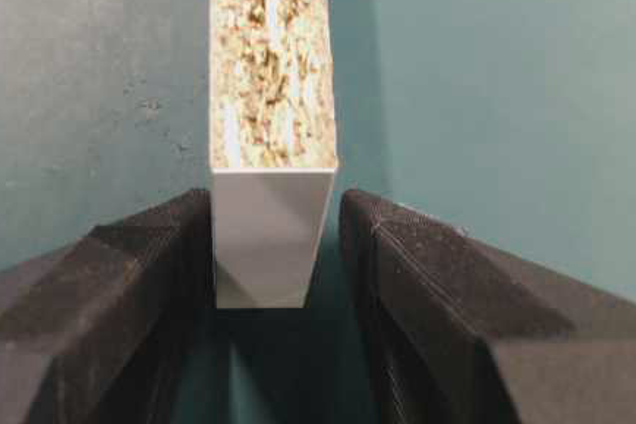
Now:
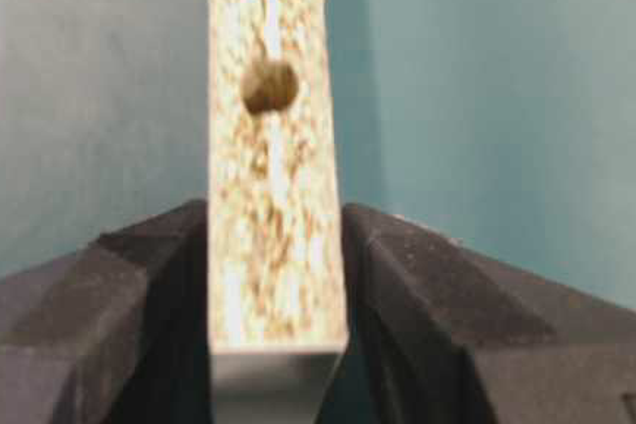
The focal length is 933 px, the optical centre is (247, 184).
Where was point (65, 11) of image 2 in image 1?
out of view
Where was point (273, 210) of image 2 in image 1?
[269, 54]
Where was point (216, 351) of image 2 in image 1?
[215, 173]
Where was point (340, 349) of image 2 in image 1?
[331, 174]
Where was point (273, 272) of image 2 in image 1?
[269, 107]
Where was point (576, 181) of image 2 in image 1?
[563, 72]
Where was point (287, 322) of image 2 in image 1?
[282, 149]
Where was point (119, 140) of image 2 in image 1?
[127, 34]
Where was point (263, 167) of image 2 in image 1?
[259, 17]
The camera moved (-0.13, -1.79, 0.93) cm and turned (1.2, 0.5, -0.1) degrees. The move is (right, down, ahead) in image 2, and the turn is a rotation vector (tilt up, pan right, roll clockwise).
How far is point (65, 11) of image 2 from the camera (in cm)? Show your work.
Match in image 1: out of view, so can't triangulate
Depth by eye ≈ 19.1 cm
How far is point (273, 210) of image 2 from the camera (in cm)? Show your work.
Match in image 1: (269, 54)
Lens distortion: small
Corrected for the turn = (269, 54) rotated by (-1.2, -0.5, 0.1) degrees = (261, 74)
Shift in y = 74 − 210 = -136 px
Pixels from centre = 74 − 184 = -110 px
Depth = (focal length × move down − pixels from centre × move ahead) / shift = (933 × (-1.79) − (-110) × 0.93) / (-136) = (-1670.07 − (-102.3)) / (-136) = -1567.77 / (-136) = 11.5 cm
